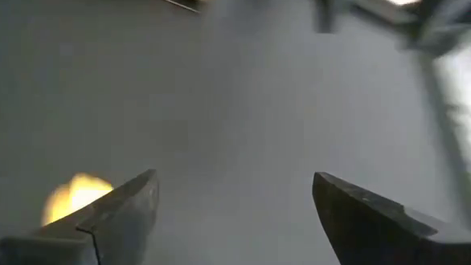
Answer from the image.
* **lateral move to align with the lemon located at (77, 197):** left by 13.0 centimeters
* **gripper advance to level with the lemon located at (77, 197):** 9.5 centimeters
* **gripper-frame vertical shift to the lemon located at (77, 197):** down by 7.2 centimeters
